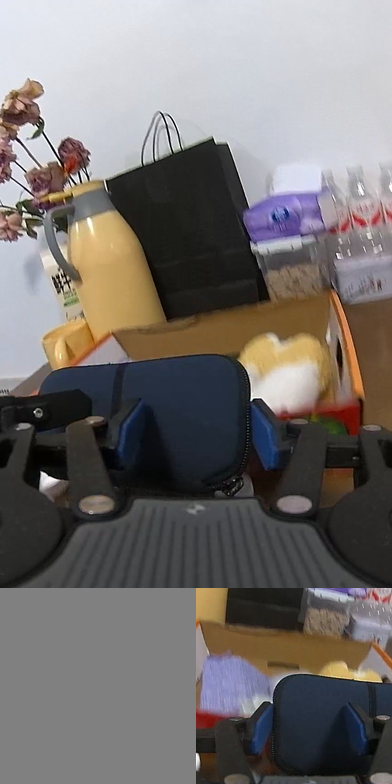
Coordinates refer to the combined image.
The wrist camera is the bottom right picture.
Depth to the spot at pixel (220, 638), please. Roughly is fine. Don't use digits.
Answer:
forty-two centimetres
Estimate the distance that separates the spot at pixel (362, 616) and the dark blue zippered pouch @ (333, 717). Roughly is fine. Don't use digits.
Answer:
fifty-three centimetres
I need to know: is the spot at pixel (214, 644) nearer the camera than the dark blue zippered pouch @ (333, 717) is?
Answer:
no
what is distance between the spot at pixel (220, 638) and the spot at pixel (250, 597)
Roughly is fine. Don't use digits.
Answer:
nineteen centimetres
